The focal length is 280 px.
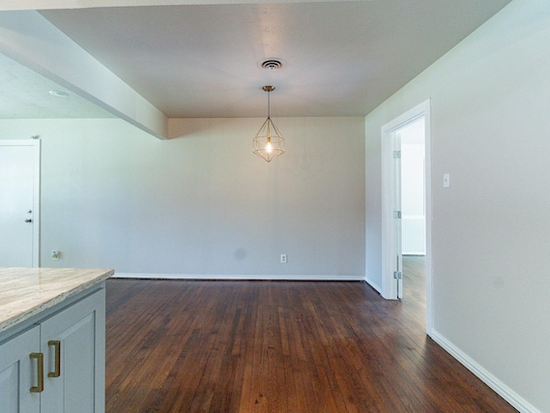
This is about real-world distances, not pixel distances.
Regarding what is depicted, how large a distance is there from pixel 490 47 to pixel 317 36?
117cm

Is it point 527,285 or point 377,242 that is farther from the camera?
point 377,242

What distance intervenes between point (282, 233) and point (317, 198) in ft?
2.48

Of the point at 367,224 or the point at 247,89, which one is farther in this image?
the point at 367,224

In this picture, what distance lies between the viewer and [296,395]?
5.90 ft

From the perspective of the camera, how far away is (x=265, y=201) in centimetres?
438

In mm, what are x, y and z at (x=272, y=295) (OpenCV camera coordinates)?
(-45, 1159, 3696)

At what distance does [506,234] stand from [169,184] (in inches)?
159

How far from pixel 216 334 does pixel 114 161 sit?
10.6 feet

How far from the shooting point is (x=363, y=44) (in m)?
2.28

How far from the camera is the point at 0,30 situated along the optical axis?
5.40ft

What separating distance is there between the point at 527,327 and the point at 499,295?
23 centimetres

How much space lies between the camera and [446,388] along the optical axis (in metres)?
1.90

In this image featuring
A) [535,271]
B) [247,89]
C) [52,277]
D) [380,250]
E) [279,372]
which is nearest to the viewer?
[52,277]

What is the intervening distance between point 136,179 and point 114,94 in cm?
177

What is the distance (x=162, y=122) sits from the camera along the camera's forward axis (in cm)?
411

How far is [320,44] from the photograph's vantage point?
2.25m

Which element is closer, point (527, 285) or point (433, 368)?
point (527, 285)

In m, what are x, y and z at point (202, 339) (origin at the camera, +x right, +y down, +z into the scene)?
(-0.65, 1.18, 2.50)

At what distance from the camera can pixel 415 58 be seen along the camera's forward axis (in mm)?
2516

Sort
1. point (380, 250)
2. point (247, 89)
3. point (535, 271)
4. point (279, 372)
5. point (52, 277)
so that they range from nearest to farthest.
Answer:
point (52, 277), point (535, 271), point (279, 372), point (247, 89), point (380, 250)

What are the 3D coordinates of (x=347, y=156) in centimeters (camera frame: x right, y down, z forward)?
(110, -77, 438)

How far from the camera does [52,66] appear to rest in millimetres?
2008
